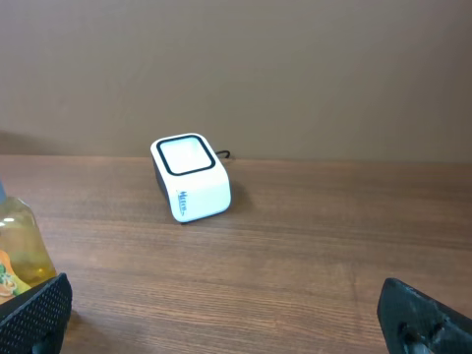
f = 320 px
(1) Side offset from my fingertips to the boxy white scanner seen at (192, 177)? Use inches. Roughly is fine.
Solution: left by 2in
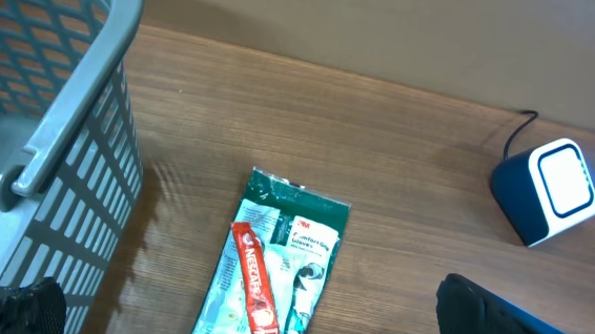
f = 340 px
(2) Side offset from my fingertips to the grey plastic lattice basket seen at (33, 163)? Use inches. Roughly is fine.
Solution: left by 4in
